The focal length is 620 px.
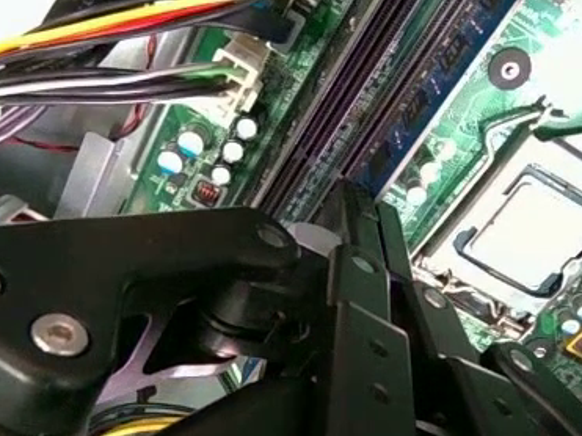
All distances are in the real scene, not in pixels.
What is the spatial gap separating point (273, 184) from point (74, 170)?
73 mm

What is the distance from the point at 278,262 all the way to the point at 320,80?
0.264 feet

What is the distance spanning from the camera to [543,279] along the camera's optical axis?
0.667 feet

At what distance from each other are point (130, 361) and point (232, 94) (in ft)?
0.29

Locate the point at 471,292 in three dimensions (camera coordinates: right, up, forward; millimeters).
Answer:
(62, -26, 211)

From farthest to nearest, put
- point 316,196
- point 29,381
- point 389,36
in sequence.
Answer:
point 316,196 → point 389,36 → point 29,381

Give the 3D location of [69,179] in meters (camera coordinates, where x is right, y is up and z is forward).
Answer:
(-0.076, 0.013, 0.219)

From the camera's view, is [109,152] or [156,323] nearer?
[156,323]

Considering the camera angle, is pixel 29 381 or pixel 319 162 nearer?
pixel 29 381

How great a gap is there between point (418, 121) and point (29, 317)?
0.452 feet

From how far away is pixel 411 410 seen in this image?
3.28 inches

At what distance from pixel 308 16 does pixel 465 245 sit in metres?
0.09

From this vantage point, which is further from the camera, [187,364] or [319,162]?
[319,162]

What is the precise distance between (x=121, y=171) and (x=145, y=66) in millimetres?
38

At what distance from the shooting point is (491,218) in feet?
0.64

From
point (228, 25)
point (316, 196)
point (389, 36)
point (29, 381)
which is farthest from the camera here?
point (316, 196)

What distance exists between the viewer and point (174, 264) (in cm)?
9.8

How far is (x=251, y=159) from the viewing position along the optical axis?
19.4 cm

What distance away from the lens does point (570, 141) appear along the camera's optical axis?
0.18m

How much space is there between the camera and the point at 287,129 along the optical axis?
0.18m

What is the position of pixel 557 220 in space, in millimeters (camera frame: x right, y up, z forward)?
(84, -1, 193)

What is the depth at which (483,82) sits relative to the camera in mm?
181

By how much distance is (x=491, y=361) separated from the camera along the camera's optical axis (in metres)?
0.12
